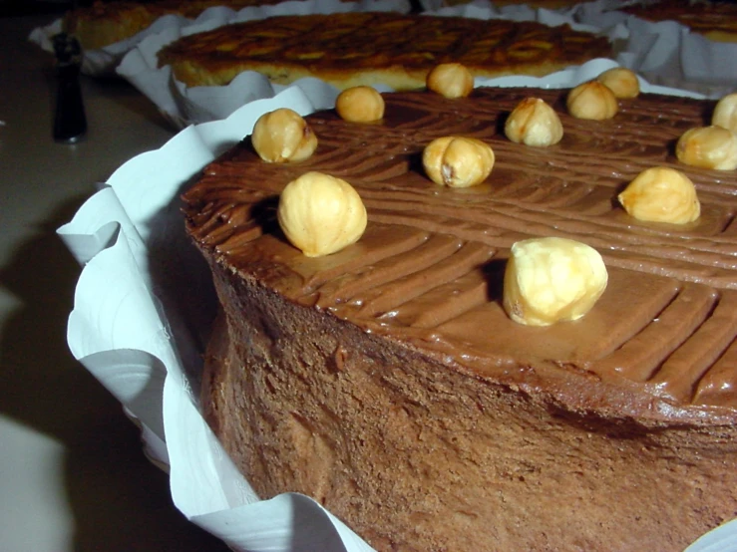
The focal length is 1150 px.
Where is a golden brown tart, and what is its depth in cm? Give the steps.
Position in the image: (374, 49)
Edges: (159, 57), (609, 45)
Size in pixels = sqrt((609 - 159)^2 + (57 - 45)^2) = 450 px
Real size ≈ 23.5 cm
Distance = focal length * real size / size in pixels = 1150 * 23.5 / 450 = 60.1 cm
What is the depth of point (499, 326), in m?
0.343
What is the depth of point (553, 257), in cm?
33.5
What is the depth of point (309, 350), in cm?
36.1
